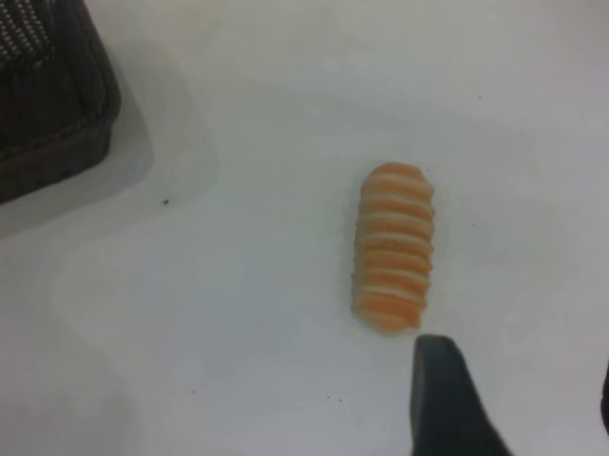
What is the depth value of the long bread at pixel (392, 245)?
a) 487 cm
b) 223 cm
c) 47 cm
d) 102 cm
c) 47 cm
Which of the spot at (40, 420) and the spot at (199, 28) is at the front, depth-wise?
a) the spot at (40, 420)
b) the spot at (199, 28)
a) the spot at (40, 420)
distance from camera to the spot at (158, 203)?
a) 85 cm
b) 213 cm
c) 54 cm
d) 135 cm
c) 54 cm
